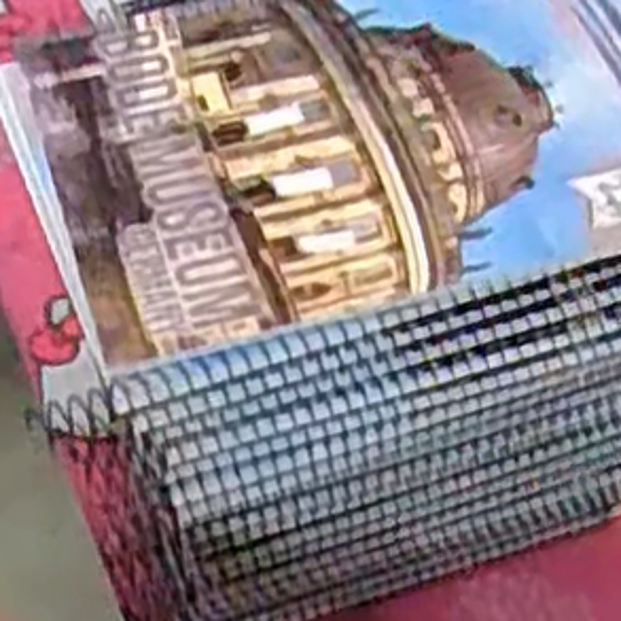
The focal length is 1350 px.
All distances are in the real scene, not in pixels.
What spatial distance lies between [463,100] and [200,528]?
0.570ft

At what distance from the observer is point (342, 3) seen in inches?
19.27

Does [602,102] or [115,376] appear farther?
[602,102]

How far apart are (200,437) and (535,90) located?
16.8 centimetres

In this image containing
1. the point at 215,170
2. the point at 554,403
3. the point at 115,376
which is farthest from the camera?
the point at 554,403

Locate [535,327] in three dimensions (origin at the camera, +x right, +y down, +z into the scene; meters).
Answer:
(0.076, 0.006, 0.455)

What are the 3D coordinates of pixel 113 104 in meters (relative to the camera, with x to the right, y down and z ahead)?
(-0.067, -0.070, 0.459)

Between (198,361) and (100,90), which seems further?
(100,90)

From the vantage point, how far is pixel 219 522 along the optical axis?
47.2 centimetres

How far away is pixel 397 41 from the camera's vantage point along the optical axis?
48.3 cm

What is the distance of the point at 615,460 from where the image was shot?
552mm

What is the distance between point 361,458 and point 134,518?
0.082 metres

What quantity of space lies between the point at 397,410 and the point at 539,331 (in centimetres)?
5.5

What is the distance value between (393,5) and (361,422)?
15.6 cm

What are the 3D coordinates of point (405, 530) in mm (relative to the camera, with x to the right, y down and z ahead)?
(38, 87, 534)

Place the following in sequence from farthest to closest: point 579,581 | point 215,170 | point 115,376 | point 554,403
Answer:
point 579,581
point 554,403
point 215,170
point 115,376

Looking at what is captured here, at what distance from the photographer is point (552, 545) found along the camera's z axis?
1.925ft

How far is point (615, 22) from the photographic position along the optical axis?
2.048ft

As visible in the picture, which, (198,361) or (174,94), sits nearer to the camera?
(198,361)

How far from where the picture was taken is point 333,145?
45.1cm

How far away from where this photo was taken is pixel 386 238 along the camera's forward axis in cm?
42.9

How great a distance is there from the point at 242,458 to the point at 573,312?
0.122m

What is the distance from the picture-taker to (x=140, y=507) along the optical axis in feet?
1.461
